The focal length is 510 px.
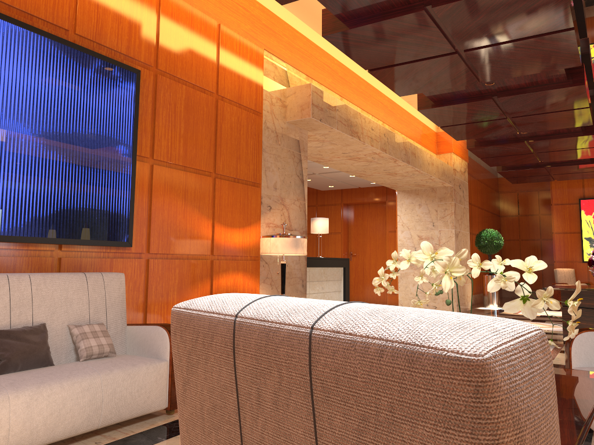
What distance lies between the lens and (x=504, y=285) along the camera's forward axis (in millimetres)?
1965

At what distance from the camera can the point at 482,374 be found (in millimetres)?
386

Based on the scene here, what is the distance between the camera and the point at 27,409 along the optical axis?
102 inches

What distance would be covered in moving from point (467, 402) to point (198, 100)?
475 cm

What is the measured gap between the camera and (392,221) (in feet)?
43.7

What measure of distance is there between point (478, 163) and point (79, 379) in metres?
14.1

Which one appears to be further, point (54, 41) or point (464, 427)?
point (54, 41)

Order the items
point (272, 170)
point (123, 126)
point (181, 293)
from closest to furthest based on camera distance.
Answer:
point (123, 126) → point (181, 293) → point (272, 170)

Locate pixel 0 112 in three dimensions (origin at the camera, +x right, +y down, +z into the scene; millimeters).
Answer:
(-1871, -564, 3242)

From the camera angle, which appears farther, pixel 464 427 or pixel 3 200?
pixel 3 200

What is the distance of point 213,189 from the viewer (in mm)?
5035

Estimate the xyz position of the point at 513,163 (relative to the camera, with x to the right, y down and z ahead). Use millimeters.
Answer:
(4820, -852, 11434)

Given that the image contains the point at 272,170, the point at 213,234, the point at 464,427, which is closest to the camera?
the point at 464,427

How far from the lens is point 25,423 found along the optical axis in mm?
2568

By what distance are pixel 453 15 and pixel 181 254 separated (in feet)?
10.8

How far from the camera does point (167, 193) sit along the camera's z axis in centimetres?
449

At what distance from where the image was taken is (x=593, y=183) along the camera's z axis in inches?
550

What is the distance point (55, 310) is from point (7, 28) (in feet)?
6.04

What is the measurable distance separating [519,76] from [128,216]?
16.6 feet

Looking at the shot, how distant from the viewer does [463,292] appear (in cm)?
1149

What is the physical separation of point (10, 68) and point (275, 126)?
318 cm

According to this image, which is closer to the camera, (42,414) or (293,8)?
(42,414)

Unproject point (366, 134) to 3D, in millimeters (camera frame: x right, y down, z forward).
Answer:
(1000, -980, 7416)
